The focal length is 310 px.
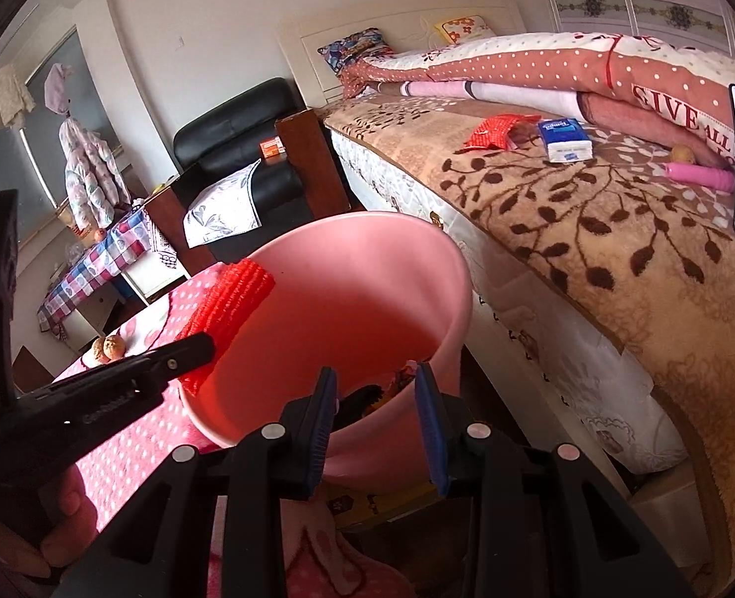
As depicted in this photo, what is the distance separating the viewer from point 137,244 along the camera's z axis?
48.27 inches

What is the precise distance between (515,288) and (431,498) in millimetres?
263

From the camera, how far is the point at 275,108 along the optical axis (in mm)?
1460

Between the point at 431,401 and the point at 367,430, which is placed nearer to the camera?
the point at 431,401

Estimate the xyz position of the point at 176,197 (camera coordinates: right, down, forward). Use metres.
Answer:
(-0.879, -0.461, 1.153)

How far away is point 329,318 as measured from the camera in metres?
0.330

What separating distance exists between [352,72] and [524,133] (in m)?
1.335

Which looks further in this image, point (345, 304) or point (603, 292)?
point (345, 304)

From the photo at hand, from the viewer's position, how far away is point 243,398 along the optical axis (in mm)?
244

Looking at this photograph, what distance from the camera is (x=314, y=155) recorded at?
1.225 meters

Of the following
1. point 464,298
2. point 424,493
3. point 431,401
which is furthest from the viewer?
point 424,493

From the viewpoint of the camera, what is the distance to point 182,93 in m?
1.357

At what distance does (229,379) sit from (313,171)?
1.217 metres

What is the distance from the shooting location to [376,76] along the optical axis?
1021 mm

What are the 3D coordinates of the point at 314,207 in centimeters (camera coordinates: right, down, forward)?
(-24.9, -42.6, 137.2)

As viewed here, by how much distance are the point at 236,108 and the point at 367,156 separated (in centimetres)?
127.2

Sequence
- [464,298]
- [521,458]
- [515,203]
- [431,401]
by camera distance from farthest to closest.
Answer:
[515,203]
[464,298]
[431,401]
[521,458]

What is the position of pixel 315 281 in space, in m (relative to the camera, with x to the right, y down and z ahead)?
(-0.053, -0.018, 0.310)

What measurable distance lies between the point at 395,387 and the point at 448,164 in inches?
11.44

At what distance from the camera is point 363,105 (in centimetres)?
101.1

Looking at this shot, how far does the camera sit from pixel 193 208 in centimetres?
122.5

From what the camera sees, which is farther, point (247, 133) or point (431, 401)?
point (247, 133)

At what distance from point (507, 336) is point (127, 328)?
53.9 centimetres
